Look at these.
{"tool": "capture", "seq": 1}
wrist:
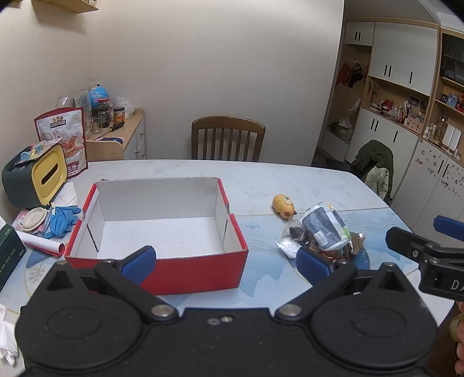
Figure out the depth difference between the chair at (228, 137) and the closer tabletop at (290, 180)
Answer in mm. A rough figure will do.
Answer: That's about 598 millimeters.
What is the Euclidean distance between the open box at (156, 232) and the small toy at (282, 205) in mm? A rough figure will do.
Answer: Estimated: 311 millimeters.
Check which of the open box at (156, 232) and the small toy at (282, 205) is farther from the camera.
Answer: My answer is the small toy.
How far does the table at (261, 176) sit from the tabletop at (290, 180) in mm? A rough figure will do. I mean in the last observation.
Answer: The distance is about 102 millimeters.
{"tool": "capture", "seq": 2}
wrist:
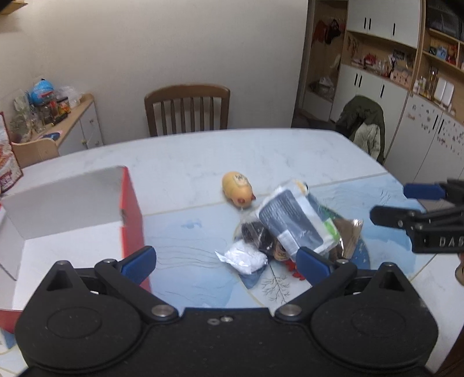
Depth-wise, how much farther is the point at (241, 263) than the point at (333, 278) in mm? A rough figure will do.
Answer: Looks like 207 millimeters.
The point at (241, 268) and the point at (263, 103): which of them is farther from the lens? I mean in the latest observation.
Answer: I think the point at (263, 103).
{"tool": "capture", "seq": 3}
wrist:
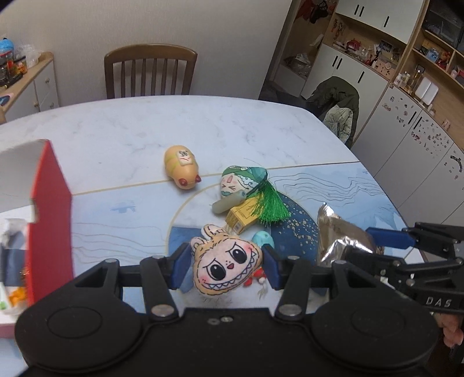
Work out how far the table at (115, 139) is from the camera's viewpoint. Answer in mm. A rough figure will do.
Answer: It's about 362 millimeters away.
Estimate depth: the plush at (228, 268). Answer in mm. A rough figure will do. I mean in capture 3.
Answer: Approximately 129 millimeters.
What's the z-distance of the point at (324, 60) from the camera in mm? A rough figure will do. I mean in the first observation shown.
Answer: Depth: 1174 millimeters.
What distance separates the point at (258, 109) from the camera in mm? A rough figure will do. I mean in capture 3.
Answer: About 561 millimeters.
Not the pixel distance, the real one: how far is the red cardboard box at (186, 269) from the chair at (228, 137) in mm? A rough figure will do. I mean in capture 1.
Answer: Roughly 1137 millimeters in a straight line.
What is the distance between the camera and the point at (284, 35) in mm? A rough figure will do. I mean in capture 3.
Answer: Estimated at 2295 millimeters.
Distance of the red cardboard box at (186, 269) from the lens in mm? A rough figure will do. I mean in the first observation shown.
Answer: The depth is 298 millimeters.
